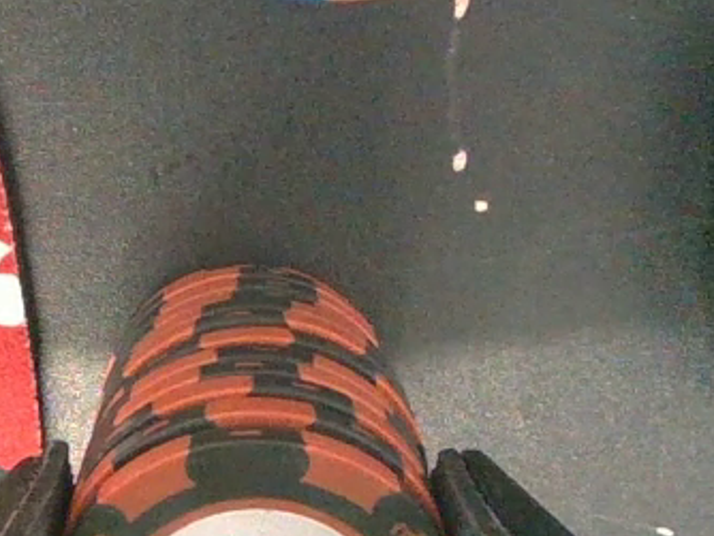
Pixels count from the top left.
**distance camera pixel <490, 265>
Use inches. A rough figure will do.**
The depth of pixel <490, 265> is 5 inches.

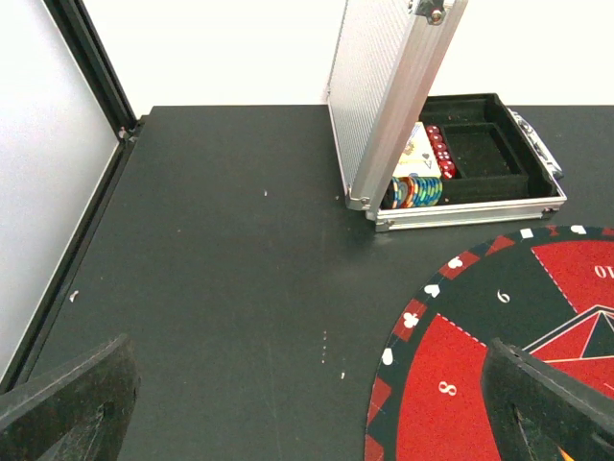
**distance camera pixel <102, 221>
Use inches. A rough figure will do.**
The depth of pixel <102, 221> is 17 inches.

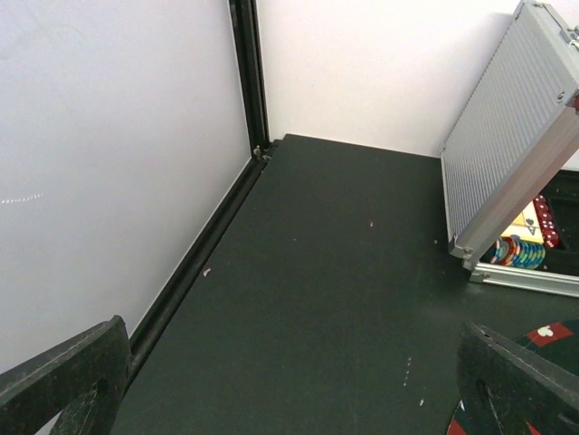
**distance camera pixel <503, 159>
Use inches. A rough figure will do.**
The depth of pixel <503, 159> is 13 inches.

